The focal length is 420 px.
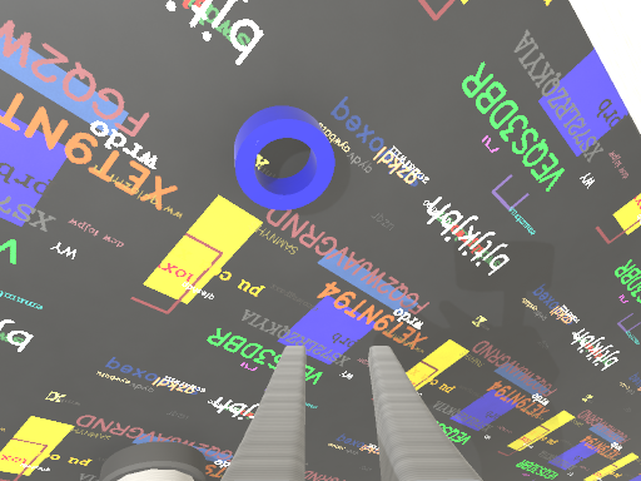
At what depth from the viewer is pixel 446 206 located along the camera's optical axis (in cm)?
27.4

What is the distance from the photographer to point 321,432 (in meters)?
0.407

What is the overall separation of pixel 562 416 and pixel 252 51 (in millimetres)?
518

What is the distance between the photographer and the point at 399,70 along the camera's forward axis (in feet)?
0.711

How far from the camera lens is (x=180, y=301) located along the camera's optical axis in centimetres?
27.8

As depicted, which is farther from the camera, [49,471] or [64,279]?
[49,471]

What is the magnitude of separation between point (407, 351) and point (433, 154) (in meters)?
0.180

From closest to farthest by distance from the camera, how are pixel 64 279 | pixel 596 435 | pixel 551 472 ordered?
1. pixel 64 279
2. pixel 596 435
3. pixel 551 472

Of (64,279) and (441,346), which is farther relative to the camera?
(441,346)

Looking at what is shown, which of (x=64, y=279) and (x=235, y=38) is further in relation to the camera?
(x=64, y=279)

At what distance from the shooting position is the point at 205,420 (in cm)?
35.9

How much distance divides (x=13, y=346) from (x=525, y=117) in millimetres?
348

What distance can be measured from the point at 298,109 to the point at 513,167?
0.472 ft

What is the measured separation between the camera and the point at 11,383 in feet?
0.956

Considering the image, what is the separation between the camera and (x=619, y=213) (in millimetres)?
310

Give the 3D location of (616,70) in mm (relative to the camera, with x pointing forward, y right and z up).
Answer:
(1101, 770, 441)

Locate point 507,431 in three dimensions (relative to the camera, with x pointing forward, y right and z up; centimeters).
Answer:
(48.5, 21.4, -21.9)

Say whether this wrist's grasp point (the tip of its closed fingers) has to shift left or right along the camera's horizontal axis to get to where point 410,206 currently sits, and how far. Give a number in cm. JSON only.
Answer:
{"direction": "right", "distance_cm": 5.1}

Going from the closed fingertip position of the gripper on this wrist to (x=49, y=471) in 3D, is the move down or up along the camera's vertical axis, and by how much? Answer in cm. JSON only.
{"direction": "down", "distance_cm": 16.0}

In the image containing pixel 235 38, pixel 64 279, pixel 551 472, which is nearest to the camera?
pixel 235 38

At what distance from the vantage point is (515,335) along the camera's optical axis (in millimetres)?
375

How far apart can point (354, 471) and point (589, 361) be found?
0.272m

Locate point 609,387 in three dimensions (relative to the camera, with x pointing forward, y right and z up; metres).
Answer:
(0.470, 0.321, -0.163)

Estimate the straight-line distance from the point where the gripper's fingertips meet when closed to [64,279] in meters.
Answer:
0.196

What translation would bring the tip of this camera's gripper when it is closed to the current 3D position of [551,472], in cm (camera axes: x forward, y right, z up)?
(45.4, 31.5, -28.7)

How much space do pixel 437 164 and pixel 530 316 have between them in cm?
19.0

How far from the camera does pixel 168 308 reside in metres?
0.279
